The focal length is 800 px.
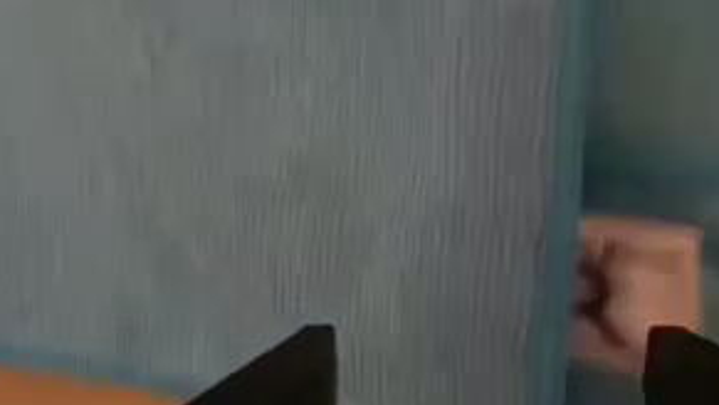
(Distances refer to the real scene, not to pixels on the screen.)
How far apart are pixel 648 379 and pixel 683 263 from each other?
0.017 m

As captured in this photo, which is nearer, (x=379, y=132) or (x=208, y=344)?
(x=379, y=132)

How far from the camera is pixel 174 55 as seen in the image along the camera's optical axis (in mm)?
154

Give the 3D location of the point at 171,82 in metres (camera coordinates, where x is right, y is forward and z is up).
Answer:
(-0.035, 0.154, 0.022)

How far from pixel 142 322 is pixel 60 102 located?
4.7 centimetres

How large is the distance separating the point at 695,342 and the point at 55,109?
0.130 metres

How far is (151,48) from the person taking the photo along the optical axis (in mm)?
156

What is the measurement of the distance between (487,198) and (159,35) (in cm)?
7.1

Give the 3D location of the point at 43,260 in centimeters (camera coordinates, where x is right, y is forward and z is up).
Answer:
(-6.4, 16.9, -1.2)

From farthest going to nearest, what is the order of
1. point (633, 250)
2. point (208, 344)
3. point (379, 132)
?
1. point (208, 344)
2. point (379, 132)
3. point (633, 250)

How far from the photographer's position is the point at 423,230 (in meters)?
0.132

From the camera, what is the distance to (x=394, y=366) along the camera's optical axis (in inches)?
5.34

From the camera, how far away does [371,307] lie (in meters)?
0.137

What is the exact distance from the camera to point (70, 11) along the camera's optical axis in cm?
16.4

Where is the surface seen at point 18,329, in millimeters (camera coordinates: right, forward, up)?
(-70, 171, -27)

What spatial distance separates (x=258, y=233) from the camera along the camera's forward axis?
148 millimetres

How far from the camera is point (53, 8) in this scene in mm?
166

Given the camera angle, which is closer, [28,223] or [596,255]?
[596,255]

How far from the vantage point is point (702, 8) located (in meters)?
0.117

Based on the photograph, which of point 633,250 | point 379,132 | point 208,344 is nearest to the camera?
point 633,250

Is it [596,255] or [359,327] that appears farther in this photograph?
[359,327]

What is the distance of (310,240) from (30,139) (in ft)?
0.217

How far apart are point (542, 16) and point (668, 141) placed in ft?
0.089
